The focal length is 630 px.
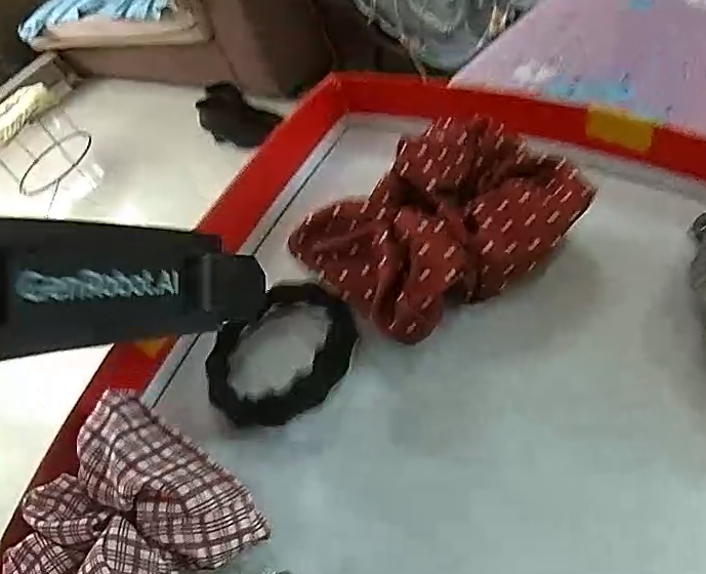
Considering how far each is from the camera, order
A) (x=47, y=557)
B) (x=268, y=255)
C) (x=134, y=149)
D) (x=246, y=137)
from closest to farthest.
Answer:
1. (x=47, y=557)
2. (x=268, y=255)
3. (x=246, y=137)
4. (x=134, y=149)

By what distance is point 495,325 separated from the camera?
202mm

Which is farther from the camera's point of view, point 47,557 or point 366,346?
point 366,346

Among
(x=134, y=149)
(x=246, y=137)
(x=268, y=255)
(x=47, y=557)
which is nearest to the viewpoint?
(x=47, y=557)

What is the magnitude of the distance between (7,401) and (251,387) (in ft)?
5.156

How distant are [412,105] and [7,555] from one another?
0.773 ft

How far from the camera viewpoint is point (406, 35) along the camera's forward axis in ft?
4.666

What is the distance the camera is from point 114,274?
8.4 centimetres

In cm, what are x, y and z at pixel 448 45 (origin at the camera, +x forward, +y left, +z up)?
(134.4, -21.3, 55.7)

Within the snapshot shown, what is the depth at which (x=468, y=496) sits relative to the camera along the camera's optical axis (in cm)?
16.8

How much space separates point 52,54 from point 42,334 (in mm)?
3058

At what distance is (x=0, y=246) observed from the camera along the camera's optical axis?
6.8 centimetres

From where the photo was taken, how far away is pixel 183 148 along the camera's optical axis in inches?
76.47

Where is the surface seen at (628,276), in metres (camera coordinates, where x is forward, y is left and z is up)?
(0.203, -0.094, 0.008)

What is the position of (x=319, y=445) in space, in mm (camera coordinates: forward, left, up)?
(189, 10, -49)

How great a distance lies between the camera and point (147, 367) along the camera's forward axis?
0.709 feet

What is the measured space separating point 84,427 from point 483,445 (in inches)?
4.75

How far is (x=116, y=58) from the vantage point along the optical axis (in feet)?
7.614

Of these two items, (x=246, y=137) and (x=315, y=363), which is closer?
(x=315, y=363)

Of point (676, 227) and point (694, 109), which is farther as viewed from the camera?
point (694, 109)

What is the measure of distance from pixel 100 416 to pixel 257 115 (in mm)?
1703

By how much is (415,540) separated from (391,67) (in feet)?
5.433

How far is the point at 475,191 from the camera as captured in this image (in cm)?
21.0
